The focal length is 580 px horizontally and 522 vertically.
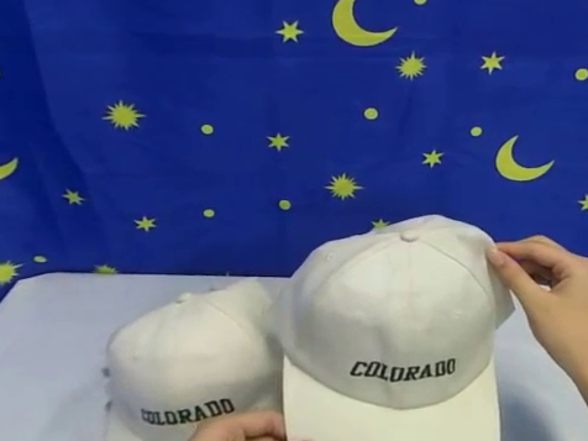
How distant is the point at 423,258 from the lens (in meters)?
0.429

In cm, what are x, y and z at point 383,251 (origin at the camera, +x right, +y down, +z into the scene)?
(6.8, 2.6, 43.7)

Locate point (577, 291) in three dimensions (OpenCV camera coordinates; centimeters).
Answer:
(21.8, 6.2, 43.1)

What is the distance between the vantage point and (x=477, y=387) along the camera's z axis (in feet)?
1.560

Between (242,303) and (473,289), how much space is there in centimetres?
21.7

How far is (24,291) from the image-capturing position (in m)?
0.823

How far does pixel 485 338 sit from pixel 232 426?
209 millimetres

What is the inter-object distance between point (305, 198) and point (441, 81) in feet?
0.783

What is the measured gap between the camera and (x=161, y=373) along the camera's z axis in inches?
20.54

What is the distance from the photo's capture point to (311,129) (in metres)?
0.682

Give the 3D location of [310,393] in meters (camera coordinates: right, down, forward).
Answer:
(0.014, 0.149, 0.471)

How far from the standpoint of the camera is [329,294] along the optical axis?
0.444 meters

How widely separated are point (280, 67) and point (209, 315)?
0.300 metres

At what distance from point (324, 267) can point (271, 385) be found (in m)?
0.156

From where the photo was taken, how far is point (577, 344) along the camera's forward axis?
0.417 m

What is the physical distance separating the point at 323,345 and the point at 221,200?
34.9 cm

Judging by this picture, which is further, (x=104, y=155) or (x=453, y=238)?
(x=104, y=155)

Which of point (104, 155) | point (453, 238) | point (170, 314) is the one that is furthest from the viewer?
point (104, 155)

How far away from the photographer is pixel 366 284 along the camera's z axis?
1.405 feet

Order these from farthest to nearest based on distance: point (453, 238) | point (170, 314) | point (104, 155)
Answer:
1. point (104, 155)
2. point (170, 314)
3. point (453, 238)

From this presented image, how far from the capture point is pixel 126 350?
0.546m
